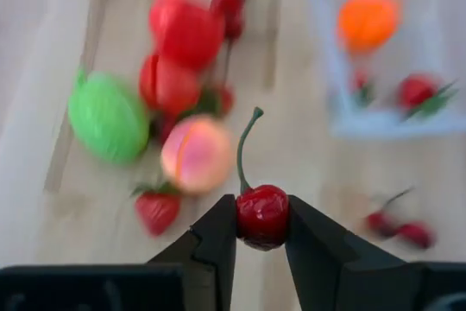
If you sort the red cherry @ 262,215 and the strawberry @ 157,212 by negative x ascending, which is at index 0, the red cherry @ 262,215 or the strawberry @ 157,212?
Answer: the red cherry
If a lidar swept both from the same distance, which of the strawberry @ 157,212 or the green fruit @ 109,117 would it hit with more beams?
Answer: the green fruit
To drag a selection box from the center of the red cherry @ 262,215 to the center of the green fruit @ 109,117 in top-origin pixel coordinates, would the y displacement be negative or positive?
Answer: negative
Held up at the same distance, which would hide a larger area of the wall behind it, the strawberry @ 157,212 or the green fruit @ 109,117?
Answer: the green fruit
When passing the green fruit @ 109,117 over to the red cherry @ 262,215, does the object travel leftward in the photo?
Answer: no
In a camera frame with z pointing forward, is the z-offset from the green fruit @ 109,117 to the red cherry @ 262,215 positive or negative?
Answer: negative
